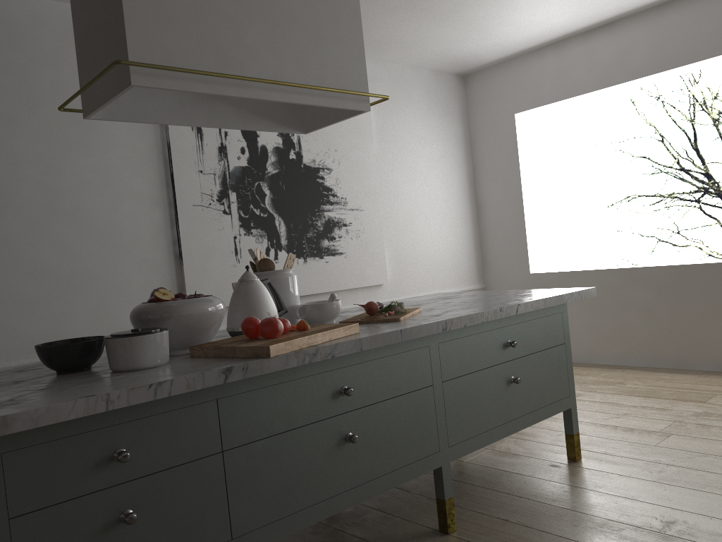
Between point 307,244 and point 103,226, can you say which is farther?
point 307,244

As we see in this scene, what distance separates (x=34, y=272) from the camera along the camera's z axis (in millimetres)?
2989

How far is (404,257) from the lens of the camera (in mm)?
4660

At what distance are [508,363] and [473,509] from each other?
21.4 inches

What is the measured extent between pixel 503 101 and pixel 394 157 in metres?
1.07

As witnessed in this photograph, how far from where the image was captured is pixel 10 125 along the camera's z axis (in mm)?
2953

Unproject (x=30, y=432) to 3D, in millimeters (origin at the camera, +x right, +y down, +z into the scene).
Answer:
(-669, 328, 1266)

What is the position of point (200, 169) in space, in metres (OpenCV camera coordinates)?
(-0.91, -0.57, 3.55)

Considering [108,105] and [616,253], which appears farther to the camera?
[616,253]

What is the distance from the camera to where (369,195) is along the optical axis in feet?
14.5

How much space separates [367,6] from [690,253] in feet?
9.22

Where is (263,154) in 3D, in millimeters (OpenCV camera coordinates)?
(-599, -715, 3833)

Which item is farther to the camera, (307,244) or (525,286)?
(525,286)

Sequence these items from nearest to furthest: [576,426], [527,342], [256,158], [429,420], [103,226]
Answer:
1. [429,420]
2. [527,342]
3. [576,426]
4. [103,226]
5. [256,158]

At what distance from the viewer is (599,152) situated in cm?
485

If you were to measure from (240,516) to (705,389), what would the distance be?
3006 millimetres

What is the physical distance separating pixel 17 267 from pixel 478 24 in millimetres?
3066

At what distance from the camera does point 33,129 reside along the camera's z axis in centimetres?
302

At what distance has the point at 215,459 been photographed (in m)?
1.53

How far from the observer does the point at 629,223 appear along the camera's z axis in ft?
15.5

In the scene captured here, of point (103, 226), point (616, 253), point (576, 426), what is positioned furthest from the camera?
point (616, 253)

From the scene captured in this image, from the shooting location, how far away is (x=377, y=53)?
4.44 metres

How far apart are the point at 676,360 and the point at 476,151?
2219 millimetres
